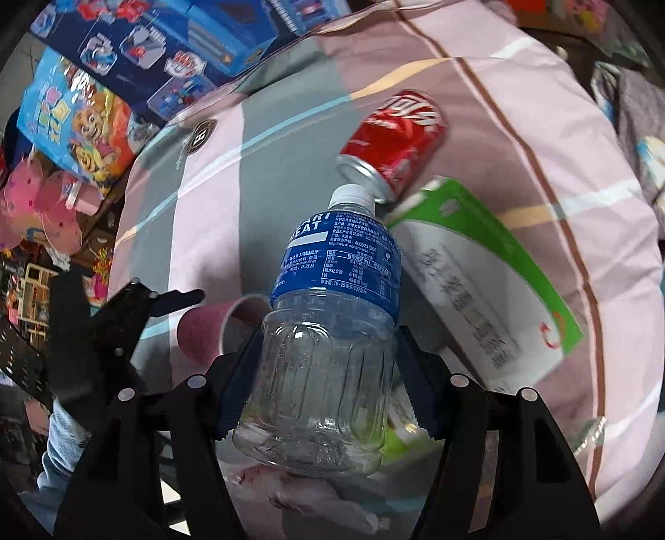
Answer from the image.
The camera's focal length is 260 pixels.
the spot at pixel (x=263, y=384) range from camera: 0.09m.
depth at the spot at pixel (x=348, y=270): 0.10m.
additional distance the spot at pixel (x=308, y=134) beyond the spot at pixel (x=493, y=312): 0.13m.
